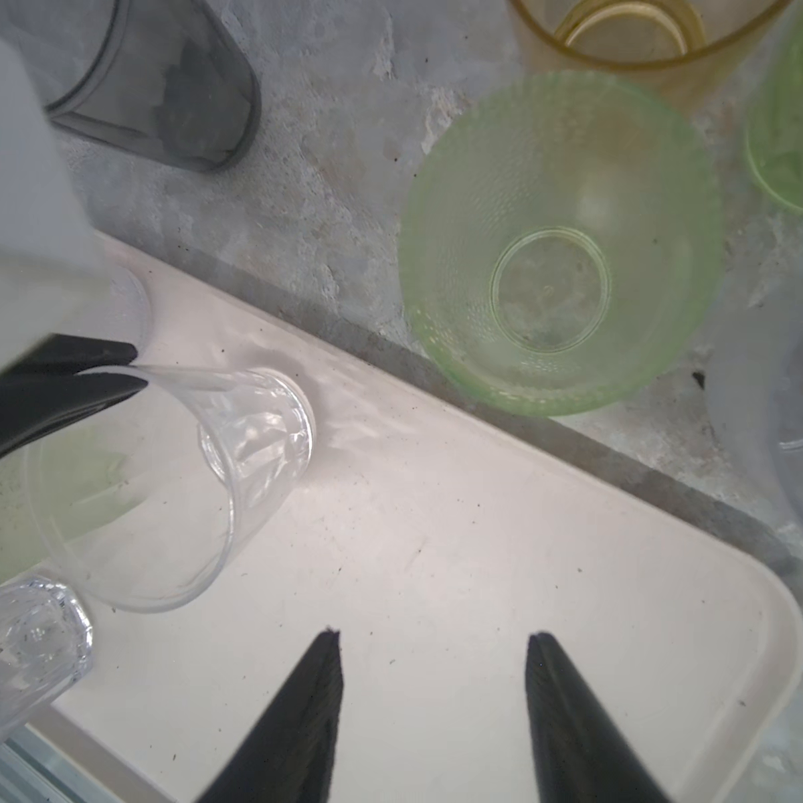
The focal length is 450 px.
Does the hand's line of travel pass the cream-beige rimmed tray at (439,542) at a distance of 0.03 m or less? No.
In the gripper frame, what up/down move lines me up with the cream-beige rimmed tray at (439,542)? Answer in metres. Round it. Down by 0.06 m.
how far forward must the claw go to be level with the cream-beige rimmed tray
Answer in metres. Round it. 0.09 m.
